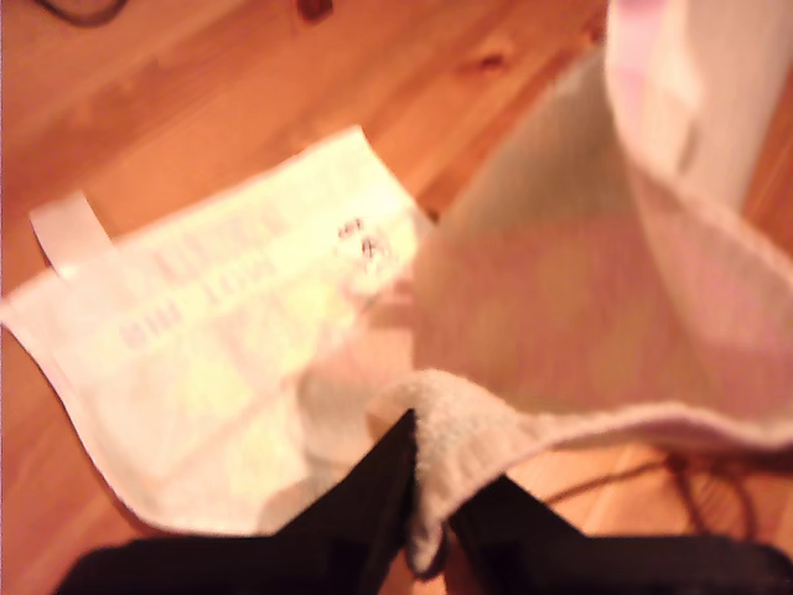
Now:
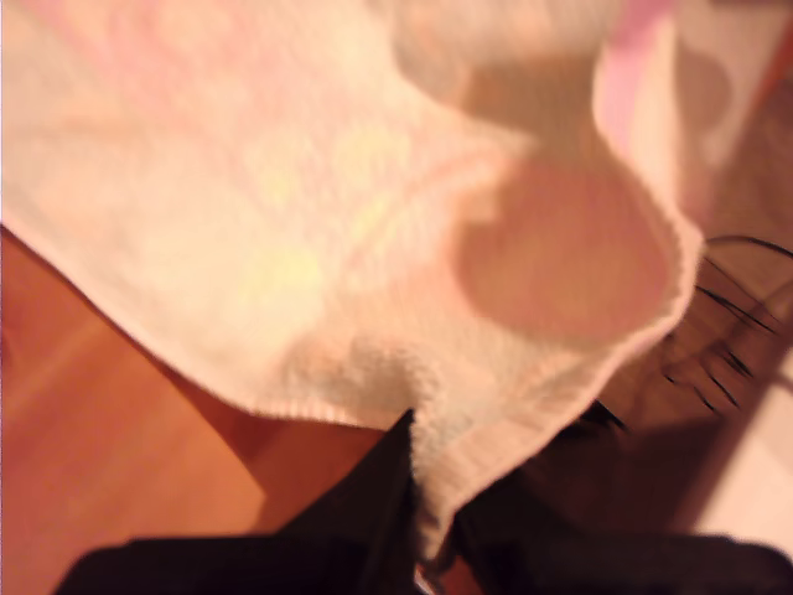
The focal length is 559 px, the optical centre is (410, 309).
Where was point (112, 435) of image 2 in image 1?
out of view
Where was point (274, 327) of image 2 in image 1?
out of view
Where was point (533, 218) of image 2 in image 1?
out of view
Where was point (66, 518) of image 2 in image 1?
out of view
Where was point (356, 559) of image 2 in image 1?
on the gripper
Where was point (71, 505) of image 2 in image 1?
out of view
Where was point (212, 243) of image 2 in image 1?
out of view
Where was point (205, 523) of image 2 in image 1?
out of view
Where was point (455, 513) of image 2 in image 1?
on the gripper
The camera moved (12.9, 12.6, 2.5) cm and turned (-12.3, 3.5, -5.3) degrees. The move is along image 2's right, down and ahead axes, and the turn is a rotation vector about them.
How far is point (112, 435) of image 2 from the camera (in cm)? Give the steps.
Same point in image 1: out of view, so can't triangulate
Depth by eye ≈ 23.4 cm
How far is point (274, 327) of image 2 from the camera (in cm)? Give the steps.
Same point in image 1: out of view, so can't triangulate
Depth by eye ≈ 25.3 cm
